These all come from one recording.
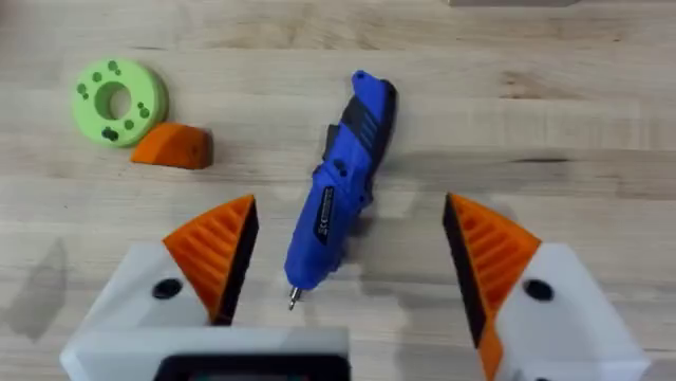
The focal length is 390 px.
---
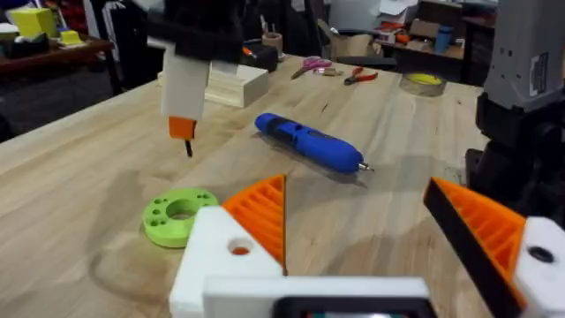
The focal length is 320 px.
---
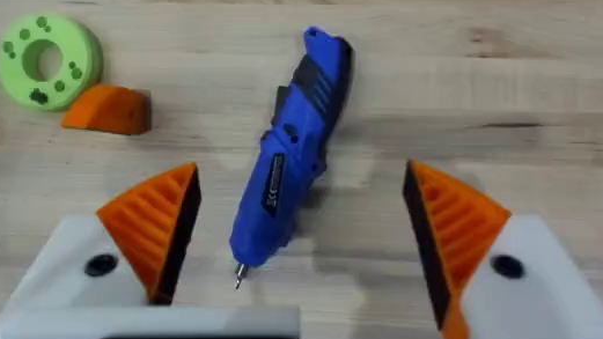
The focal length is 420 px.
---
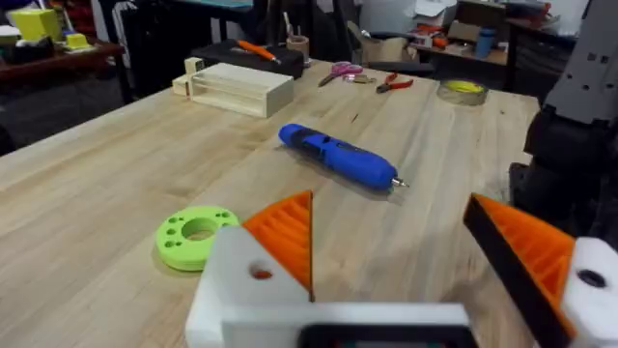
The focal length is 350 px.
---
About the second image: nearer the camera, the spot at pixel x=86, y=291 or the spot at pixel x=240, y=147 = The spot at pixel x=86, y=291.
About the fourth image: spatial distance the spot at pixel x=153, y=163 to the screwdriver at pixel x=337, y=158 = 27.3 centimeters.
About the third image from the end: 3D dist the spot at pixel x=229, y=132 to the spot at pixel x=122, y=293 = 33.2 centimeters.
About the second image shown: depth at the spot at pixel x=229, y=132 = 58.1 centimeters.
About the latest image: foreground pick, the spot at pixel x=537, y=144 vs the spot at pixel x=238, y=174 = The spot at pixel x=537, y=144.
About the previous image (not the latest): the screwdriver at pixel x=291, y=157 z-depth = 33.6 centimeters.
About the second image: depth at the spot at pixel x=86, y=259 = 33.9 centimeters.
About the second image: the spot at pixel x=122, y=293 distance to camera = 30.8 centimeters.
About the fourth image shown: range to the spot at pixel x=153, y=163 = 52.3 centimeters.
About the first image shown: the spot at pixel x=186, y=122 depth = 39.0 centimeters.
